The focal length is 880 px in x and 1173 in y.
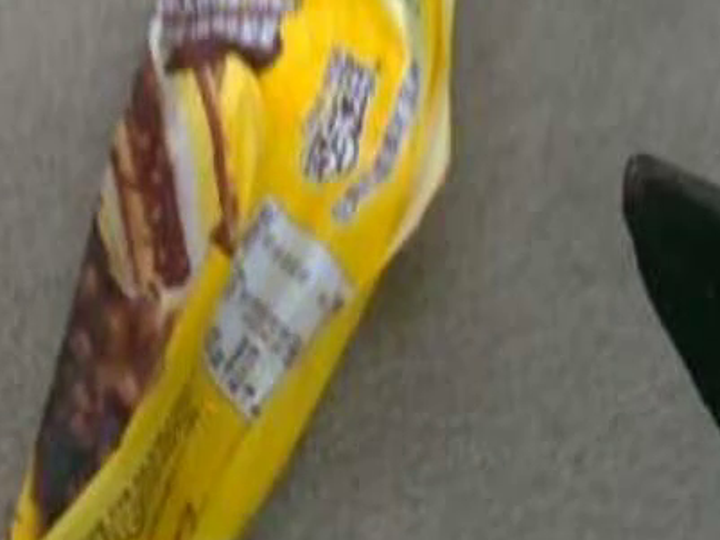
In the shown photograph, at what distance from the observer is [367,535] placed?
0.192 meters

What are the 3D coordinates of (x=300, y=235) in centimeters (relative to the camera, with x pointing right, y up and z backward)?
(-1.3, 0.5, -18.2)

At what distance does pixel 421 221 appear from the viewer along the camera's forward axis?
204 millimetres

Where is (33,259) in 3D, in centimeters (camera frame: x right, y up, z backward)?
(-7.9, 0.1, -20.4)

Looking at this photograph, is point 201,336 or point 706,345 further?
point 201,336

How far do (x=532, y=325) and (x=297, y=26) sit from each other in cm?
7.0

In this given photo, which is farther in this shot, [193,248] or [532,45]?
[532,45]

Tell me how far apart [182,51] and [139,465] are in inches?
2.71

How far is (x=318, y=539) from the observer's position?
0.630 ft

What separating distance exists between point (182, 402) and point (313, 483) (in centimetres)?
3.8

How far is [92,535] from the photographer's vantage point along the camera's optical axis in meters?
0.148

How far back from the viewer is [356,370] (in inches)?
7.80

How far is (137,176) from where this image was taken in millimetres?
184

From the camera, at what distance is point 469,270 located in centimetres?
20.2

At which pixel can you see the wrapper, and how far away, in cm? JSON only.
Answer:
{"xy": [261, 271], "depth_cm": 18.0}

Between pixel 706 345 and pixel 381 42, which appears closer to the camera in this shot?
pixel 706 345

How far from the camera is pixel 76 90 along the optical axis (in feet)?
0.694

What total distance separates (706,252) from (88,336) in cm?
11.9
